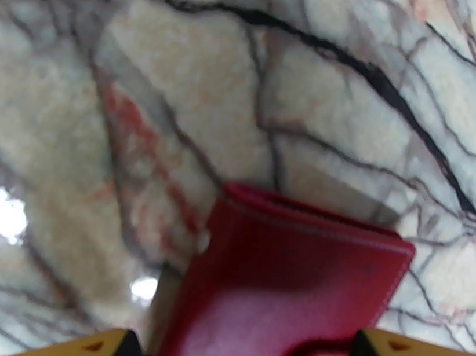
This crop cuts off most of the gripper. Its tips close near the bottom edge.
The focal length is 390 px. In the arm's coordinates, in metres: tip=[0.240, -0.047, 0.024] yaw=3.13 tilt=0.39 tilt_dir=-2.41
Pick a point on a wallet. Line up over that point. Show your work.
Wallet: pixel (280, 289)
Going straight down, the gripper lands at: (219, 323)
Error right in the picture ≈ 0.018 m
Error up in the picture ≈ 0.008 m
Picture right, in the arm's axes = (cos(yaw), sin(yaw)) = (cos(3.13), sin(3.13)) = (-1.000, 0.012)
Picture up, in the arm's axes = (-sin(yaw), cos(yaw)) = (-0.012, -1.000)
Move = error right × picture right + error up × picture up = 0.018 × (-1.000, 0.012) + 0.008 × (-0.012, -1.000) = (-0.018, -0.008) m
New position = tip + move = (0.240, -0.047) + (-0.018, -0.008) = (0.222, -0.055) m
Length of the move = √((-0.018)² + (-0.008)²) = 0.01970 m
Lined up before moving (within 0.02 m)? 0.01970 < 0.02, so yes
